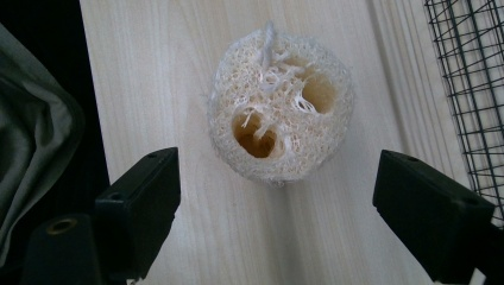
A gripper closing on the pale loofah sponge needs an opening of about 5.6 cm.
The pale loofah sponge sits 10.4 cm from the camera.
